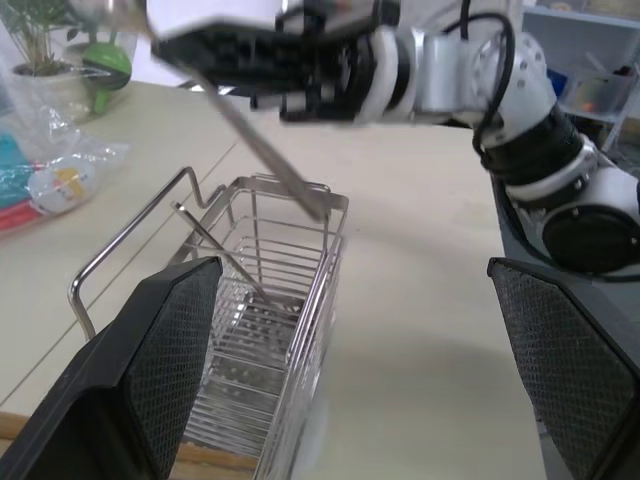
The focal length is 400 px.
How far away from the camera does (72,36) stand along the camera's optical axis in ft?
2.058

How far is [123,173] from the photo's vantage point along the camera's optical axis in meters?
0.553

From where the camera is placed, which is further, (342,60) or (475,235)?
(475,235)

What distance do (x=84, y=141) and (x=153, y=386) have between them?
55.0 cm

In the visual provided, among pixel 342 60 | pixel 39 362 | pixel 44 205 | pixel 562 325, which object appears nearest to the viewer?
pixel 562 325

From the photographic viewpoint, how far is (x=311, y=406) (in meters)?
0.301

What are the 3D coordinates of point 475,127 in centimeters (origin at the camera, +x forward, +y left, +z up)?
(27.5, -10.9, 8.0)

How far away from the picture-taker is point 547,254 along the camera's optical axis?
301mm

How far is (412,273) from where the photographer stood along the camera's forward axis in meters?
0.415

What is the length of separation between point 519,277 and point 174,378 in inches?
2.95

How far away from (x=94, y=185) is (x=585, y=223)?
507 mm

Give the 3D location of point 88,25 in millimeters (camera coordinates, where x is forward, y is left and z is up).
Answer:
(637, 378, 353)

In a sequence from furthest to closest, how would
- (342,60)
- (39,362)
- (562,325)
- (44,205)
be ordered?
(44,205) → (39,362) → (342,60) → (562,325)

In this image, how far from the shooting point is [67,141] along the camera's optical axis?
0.506 m

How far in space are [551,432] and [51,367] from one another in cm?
36.7

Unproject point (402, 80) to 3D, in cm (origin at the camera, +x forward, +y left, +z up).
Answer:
(22.9, -4.8, 9.3)

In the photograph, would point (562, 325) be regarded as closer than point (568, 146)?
Yes

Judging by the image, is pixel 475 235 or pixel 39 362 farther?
pixel 475 235

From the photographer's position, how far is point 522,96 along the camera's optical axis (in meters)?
0.254

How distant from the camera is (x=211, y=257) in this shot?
0.329ft

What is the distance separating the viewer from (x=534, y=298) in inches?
3.22

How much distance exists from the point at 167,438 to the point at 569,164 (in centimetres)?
29.9

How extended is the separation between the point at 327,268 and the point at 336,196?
1.92 inches
